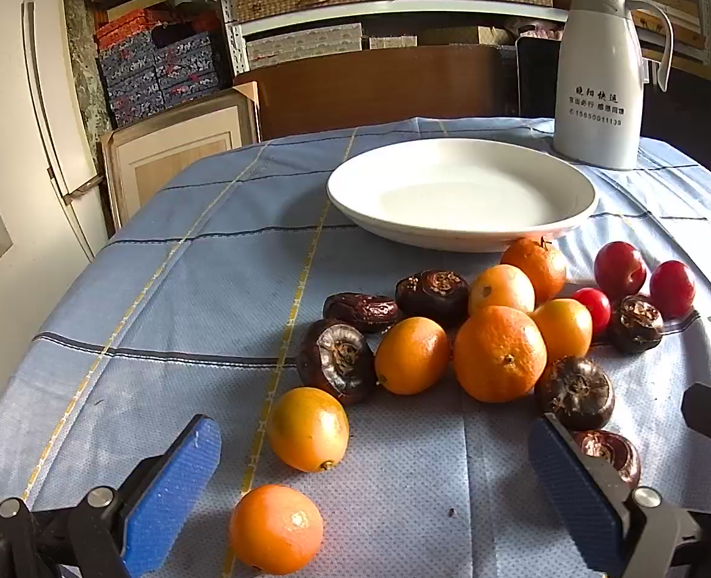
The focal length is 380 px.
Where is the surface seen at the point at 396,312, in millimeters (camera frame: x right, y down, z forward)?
(23, 13, 215)

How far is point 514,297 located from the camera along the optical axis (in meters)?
0.190

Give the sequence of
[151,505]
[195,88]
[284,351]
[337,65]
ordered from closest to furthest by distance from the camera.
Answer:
[151,505] < [284,351] < [337,65] < [195,88]

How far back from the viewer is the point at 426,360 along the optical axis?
0.565 ft

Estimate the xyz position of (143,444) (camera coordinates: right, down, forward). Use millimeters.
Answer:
(-123, 87, 178)

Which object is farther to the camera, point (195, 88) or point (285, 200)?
point (195, 88)

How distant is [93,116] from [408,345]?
160.2 cm

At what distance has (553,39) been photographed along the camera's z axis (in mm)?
980

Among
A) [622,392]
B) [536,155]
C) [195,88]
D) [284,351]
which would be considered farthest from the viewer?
[195,88]

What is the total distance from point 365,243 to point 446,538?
0.784 ft

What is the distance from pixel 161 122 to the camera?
1.131 meters

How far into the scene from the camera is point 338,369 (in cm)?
17.9

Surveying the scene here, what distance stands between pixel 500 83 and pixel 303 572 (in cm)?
134.6

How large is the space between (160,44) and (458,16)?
1104mm

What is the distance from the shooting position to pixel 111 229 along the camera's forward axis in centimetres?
129.0

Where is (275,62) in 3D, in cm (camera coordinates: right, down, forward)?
(-28.2, -78.5, 110.9)

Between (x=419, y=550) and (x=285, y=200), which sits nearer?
(x=419, y=550)

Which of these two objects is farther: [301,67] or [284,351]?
[301,67]

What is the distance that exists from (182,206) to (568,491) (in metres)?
0.507

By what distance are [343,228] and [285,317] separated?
12.3 centimetres

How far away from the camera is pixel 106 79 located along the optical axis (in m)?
1.106

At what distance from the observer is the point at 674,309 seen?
0.625 feet

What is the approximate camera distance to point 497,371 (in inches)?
6.10
